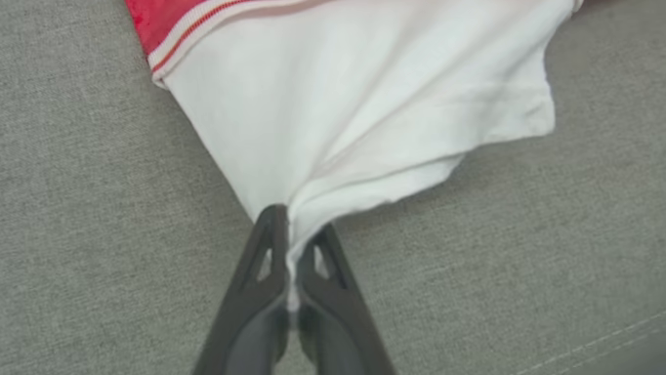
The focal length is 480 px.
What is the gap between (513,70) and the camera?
0.16m

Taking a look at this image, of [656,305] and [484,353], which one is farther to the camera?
[656,305]

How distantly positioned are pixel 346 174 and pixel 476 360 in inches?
4.08

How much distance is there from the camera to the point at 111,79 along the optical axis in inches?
7.31

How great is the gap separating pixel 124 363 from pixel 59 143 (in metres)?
0.09

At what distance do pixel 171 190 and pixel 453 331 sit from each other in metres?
0.12

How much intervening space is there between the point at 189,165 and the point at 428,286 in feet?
0.34

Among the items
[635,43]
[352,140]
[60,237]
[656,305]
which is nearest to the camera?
[352,140]

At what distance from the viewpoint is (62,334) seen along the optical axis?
15.6cm

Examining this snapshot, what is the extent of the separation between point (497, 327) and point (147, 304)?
0.430ft

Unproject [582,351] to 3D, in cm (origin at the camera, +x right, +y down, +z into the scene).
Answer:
(9.5, 6.3, 19.4)

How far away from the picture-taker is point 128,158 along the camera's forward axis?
177 millimetres

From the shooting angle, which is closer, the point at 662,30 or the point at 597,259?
the point at 597,259

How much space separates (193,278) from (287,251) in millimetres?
93

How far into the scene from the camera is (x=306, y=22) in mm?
164

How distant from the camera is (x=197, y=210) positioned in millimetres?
177

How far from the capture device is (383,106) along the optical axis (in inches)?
5.48

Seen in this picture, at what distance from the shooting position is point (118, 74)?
0.614 ft

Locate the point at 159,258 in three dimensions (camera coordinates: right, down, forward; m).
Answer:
(-0.064, 0.026, 0.169)

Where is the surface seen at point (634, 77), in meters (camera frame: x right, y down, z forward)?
(0.136, -0.050, 0.231)

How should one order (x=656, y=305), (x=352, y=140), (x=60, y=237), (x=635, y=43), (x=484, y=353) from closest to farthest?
(x=352, y=140) → (x=60, y=237) → (x=484, y=353) → (x=656, y=305) → (x=635, y=43)

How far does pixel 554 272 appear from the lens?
20.0 centimetres

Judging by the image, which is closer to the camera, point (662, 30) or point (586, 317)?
point (586, 317)
